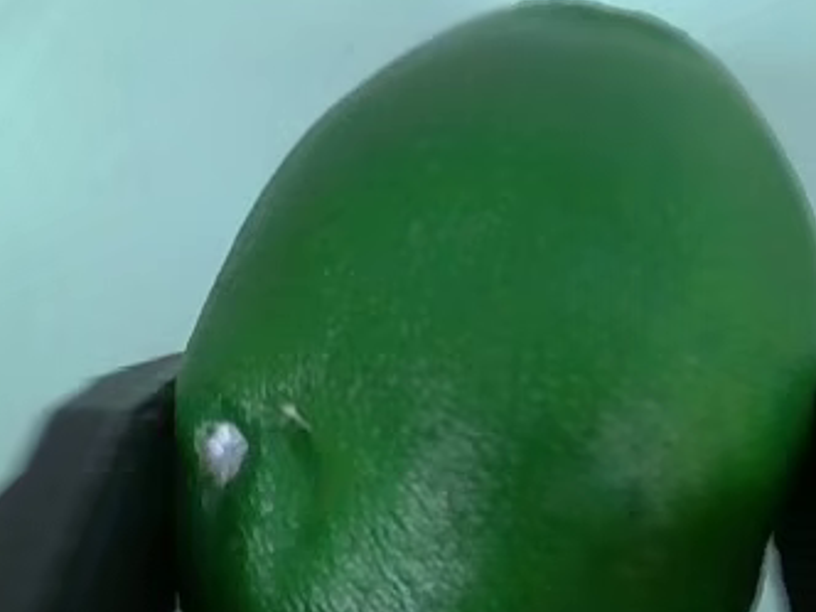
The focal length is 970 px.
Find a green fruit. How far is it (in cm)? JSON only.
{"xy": [500, 374], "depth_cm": 7.0}
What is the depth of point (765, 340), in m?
0.08
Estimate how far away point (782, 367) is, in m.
0.08
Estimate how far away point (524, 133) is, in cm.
7.7
